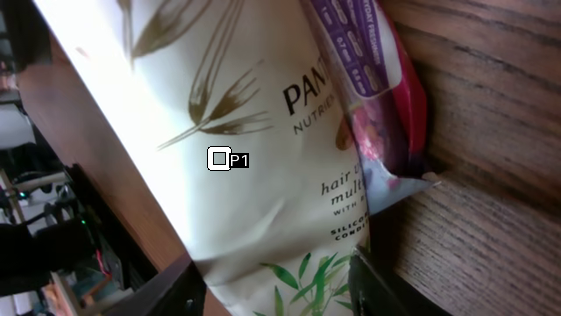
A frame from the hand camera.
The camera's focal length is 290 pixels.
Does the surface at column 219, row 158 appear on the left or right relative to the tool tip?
The answer is left.
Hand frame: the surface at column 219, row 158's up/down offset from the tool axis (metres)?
It's 0.041 metres up.
